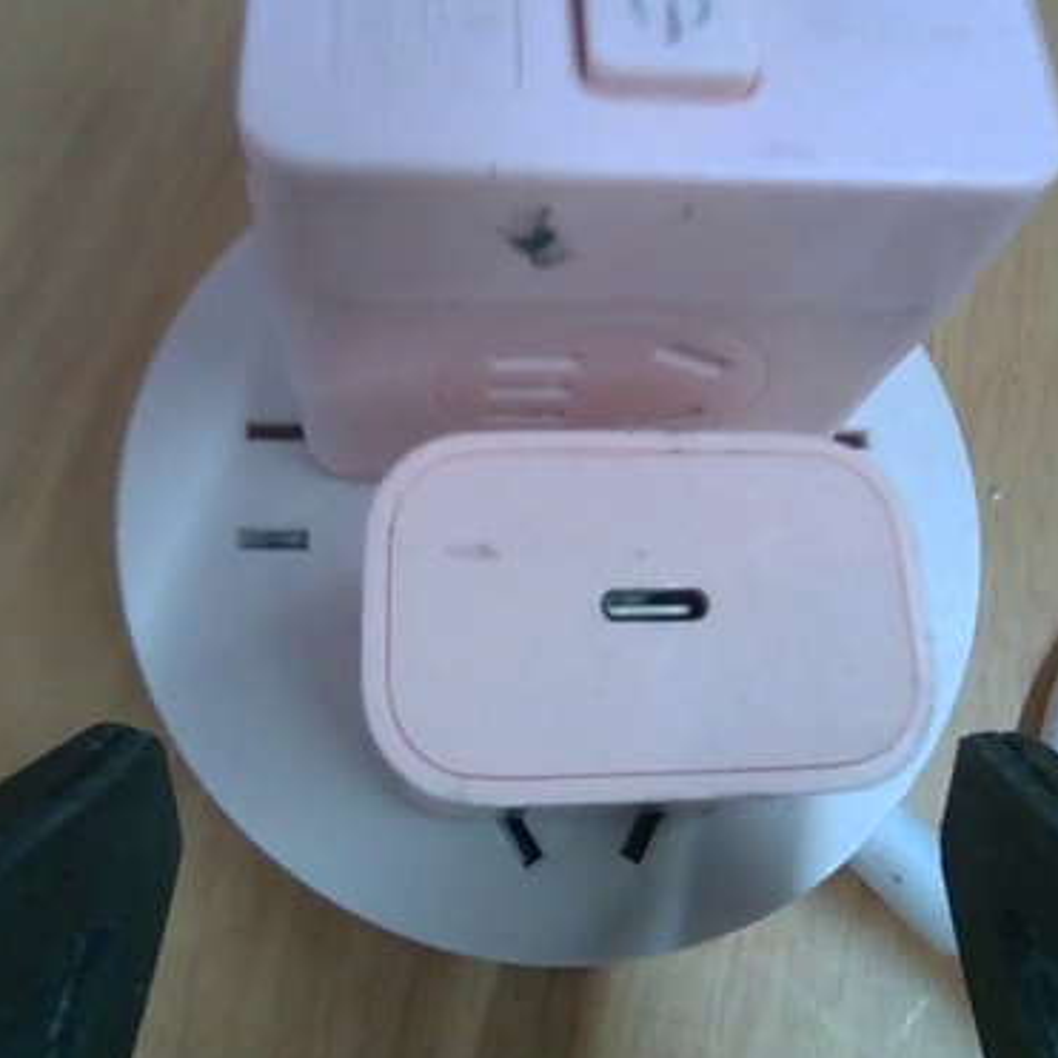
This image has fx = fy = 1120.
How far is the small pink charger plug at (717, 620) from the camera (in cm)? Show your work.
True size: about 4.2 cm
Edges: (366, 620), (925, 620)
Size in the image = 925 - 366 = 559 px
Depth = focal length * true size / size in the image = 1120 * 4.2 / 559 = 8.4 cm
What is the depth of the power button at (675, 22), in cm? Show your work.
True size: about 1.2 cm
Edges: (580, 22), (751, 22)
Size in the image = 751 - 580 = 171 px
Depth = focal length * true size / size in the image = 1120 * 1.2 / 171 = 7.9 cm
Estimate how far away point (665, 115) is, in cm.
7.6
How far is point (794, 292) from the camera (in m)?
0.089
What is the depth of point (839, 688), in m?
0.081
